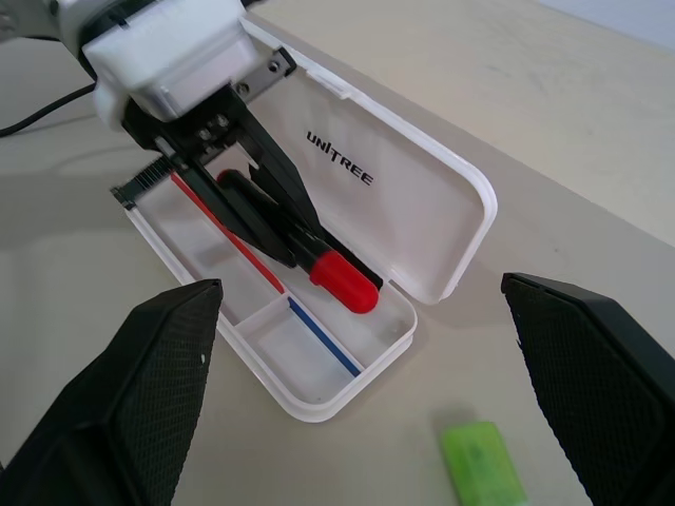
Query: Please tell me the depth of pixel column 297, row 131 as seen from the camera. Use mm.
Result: Roughly 257 mm.
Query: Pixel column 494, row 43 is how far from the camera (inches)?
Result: It's 19.4 in away.
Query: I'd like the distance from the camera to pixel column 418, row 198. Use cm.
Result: Somewhere near 21.0 cm.
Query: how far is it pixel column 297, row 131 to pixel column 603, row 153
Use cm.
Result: Roughly 28.6 cm.
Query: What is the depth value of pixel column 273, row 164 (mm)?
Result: Around 203 mm.
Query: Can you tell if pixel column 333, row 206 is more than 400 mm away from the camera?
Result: no
